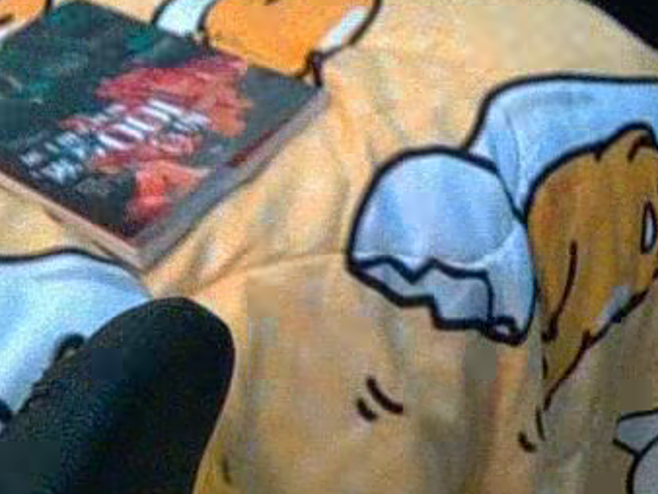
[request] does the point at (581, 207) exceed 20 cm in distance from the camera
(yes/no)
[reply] yes
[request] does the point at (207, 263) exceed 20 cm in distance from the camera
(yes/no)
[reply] yes
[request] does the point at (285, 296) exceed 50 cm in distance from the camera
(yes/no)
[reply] no
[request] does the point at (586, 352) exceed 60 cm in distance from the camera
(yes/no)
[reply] no
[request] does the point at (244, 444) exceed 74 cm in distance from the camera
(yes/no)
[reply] no
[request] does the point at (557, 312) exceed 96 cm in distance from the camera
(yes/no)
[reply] no
